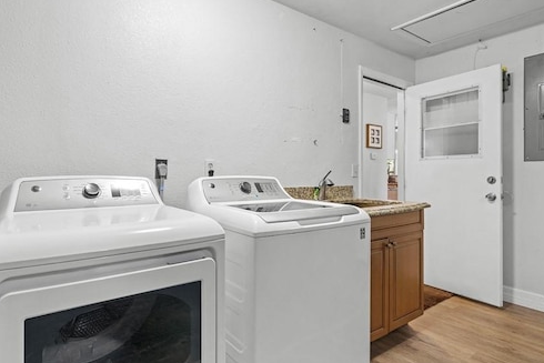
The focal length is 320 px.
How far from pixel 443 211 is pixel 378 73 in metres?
1.46

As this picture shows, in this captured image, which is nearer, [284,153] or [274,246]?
[274,246]

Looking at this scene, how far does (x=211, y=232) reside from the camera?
3.38 feet

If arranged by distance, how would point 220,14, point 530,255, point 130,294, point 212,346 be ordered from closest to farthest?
point 130,294
point 212,346
point 220,14
point 530,255

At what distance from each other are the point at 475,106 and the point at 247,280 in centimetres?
288

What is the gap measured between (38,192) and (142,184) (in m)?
0.41

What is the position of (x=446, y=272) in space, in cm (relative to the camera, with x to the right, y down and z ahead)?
(164, 86, 319)

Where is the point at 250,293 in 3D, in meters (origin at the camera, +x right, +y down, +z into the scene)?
(-0.08, 0.41, 1.19)

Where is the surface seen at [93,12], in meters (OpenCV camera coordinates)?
(-0.90, -0.85, 1.50)

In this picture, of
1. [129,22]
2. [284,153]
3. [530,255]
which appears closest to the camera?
[129,22]

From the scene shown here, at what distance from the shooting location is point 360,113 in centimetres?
290

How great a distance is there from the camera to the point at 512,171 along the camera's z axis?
3.02m

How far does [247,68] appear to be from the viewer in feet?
6.91

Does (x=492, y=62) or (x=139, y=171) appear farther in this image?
(x=492, y=62)

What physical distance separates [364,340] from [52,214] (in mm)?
1429

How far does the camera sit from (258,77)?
2.17 m

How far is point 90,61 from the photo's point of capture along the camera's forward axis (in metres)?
1.50

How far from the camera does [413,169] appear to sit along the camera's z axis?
343cm

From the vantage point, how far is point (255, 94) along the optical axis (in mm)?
2161

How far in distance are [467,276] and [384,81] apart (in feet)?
6.39

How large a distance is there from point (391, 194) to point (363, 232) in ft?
18.0

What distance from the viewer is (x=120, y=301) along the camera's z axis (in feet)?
2.96

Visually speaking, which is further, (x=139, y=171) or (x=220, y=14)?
(x=220, y=14)
